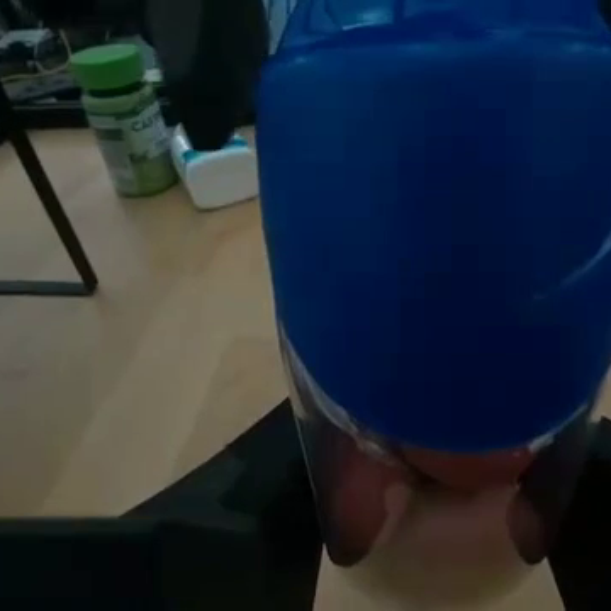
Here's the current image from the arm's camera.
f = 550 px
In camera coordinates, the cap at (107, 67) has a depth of 35.6 cm.
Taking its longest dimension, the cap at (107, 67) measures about 4.3 cm.
